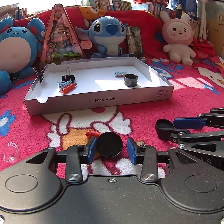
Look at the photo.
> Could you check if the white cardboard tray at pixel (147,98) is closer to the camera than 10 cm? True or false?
false
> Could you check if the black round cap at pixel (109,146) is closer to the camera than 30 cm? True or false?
true
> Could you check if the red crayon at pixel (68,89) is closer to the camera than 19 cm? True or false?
false
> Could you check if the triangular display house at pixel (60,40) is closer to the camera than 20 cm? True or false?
false
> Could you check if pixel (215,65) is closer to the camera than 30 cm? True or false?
false
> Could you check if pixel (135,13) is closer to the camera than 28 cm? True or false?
false
